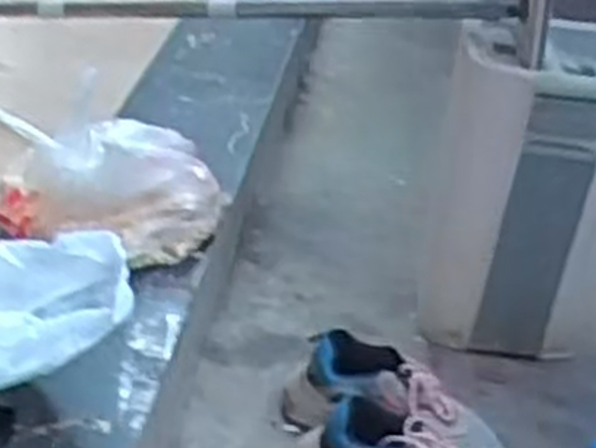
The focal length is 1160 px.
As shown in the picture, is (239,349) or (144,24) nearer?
(239,349)

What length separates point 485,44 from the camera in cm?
152.9

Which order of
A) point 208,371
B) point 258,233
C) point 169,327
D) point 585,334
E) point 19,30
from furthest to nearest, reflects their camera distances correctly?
point 19,30 → point 258,233 → point 585,334 → point 208,371 → point 169,327

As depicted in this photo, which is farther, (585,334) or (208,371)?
(585,334)

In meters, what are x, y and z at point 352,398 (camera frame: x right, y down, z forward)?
(0.057, 0.183, 1.210)

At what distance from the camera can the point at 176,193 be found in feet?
4.500

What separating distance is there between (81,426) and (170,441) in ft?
0.828

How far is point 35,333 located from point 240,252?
687 millimetres

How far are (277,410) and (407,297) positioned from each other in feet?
1.061

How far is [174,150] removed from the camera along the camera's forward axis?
56.52 inches

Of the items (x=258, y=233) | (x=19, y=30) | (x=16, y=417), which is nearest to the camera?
(x=16, y=417)

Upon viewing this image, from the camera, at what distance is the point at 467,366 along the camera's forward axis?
1.499m

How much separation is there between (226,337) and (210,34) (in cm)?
72.4

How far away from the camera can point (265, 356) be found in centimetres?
149.4

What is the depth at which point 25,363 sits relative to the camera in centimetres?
101.2

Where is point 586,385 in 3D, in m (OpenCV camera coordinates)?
(0.383, 0.216, 1.557)

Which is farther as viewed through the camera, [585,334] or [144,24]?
[144,24]

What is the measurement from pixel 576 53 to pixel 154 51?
68.4 cm

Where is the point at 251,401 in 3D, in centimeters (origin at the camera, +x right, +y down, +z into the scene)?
(-5.7, 21.8, 141.5)

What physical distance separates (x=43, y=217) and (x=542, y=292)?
65.3 cm

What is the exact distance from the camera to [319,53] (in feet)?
8.654

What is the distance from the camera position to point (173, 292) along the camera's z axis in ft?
4.224

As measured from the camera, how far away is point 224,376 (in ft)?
4.706
